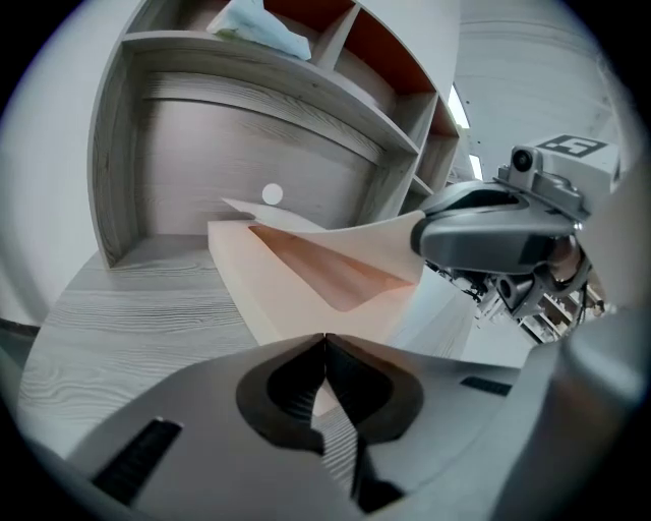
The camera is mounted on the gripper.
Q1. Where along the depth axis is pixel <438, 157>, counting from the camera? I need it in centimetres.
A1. 46.4 cm, roughly.

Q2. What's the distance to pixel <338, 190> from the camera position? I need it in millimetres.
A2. I'd estimate 424 mm.

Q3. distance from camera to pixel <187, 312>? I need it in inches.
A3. Looks like 5.5 in.

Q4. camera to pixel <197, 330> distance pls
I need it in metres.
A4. The depth is 0.130 m.

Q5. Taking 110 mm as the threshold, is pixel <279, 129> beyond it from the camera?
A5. Yes.

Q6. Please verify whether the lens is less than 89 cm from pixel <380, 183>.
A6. Yes.

